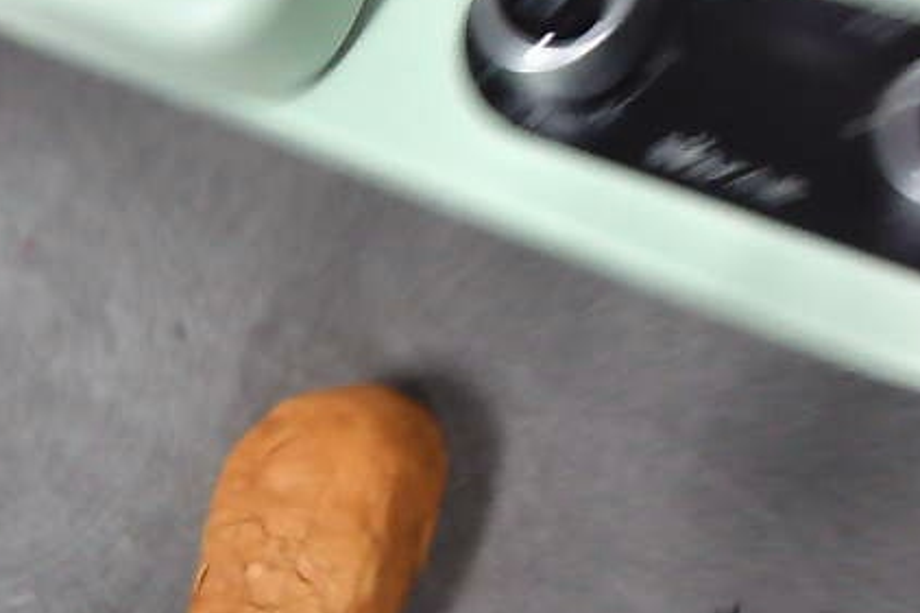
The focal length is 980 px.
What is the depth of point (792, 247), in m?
0.198
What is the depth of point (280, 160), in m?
0.304
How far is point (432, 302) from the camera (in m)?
0.282
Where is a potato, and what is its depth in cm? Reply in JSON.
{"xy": [328, 496], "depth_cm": 23.6}
